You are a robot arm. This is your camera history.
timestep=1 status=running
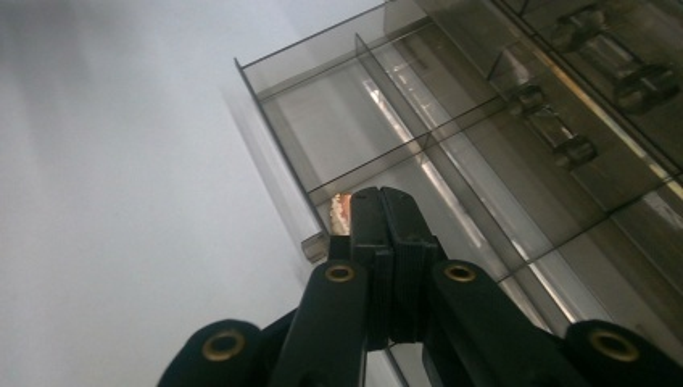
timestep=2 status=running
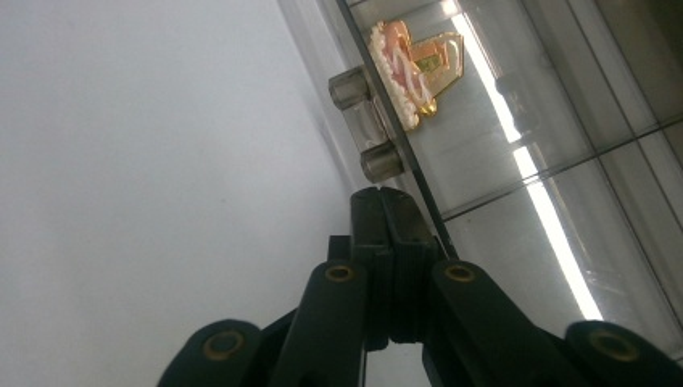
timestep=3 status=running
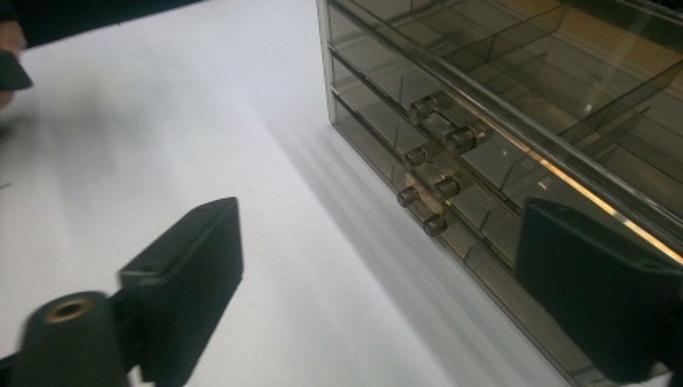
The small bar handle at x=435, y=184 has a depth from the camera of 17.9 cm.
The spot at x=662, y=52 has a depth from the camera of 17.7 cm.
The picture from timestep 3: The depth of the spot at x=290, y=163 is 26.6 cm.
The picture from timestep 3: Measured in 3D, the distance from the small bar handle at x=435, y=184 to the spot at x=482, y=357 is 9.1 cm.
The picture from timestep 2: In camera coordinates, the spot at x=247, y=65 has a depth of 12.8 cm.
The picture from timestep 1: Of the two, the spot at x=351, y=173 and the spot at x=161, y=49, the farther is the spot at x=161, y=49.
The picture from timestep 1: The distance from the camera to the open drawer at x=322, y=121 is 19.5 cm.
